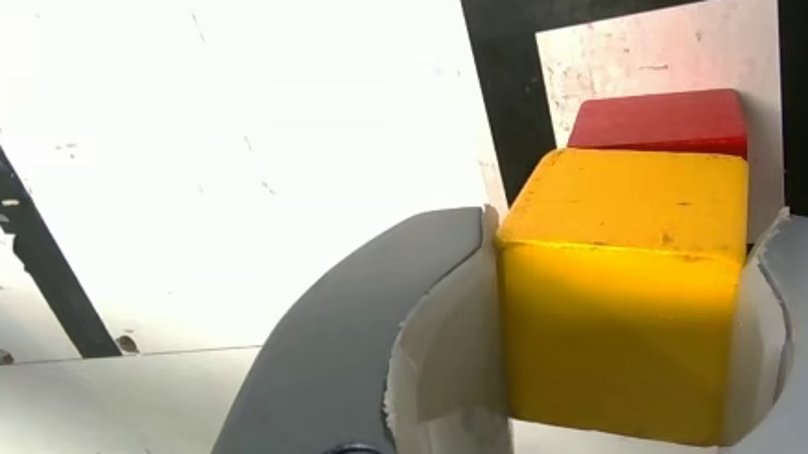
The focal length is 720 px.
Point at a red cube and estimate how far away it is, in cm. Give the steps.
Position in the image: (661, 122)
Edges: (577, 114), (747, 124)
Size in the image = √((747 - 577)² + (124 - 114)²) = 170 px
Real size ≈ 4.3 cm
Depth = focal length × real size / size in the image = 720 × 4.3 / 170 = 18.2 cm
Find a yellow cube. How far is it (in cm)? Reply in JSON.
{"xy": [622, 292], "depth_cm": 11.1}
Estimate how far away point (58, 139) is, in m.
0.238
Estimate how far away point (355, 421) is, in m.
0.079
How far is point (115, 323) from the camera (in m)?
0.277
